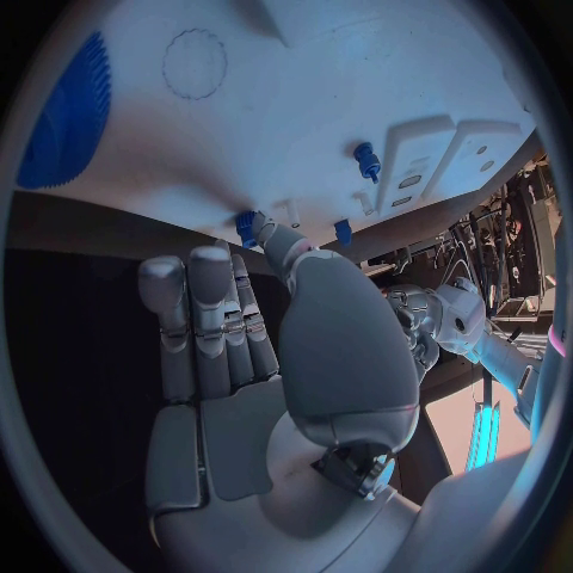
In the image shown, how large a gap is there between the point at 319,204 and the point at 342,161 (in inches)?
1.96

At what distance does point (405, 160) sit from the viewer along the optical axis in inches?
3.38

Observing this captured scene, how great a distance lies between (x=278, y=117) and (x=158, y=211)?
92 mm

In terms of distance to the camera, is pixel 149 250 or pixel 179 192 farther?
pixel 149 250

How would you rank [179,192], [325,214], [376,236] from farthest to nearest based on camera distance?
[376,236] → [325,214] → [179,192]

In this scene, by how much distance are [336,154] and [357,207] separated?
90mm

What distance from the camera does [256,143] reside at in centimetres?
7.2

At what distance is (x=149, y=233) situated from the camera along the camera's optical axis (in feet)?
0.359

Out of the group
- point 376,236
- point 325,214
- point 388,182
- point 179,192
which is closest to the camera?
point 179,192

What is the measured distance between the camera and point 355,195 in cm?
14.1

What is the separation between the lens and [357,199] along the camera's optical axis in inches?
5.91

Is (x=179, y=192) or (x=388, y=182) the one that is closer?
(x=179, y=192)

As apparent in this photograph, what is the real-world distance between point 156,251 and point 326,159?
174mm

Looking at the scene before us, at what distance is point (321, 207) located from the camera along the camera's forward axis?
150 mm

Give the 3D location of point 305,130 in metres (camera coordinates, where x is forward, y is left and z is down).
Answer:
(0.070, -0.012, -0.067)

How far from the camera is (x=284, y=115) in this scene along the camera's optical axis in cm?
6.0

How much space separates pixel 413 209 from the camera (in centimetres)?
19.6

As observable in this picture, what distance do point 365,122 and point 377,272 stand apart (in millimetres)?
1622

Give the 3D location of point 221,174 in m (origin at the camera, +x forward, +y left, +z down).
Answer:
(0.084, 0.036, -0.054)

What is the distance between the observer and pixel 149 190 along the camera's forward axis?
0.229 feet

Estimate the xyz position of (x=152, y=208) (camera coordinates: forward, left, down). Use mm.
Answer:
(82, 87, -42)

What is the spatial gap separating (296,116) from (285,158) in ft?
0.083

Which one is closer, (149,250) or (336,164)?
(336,164)
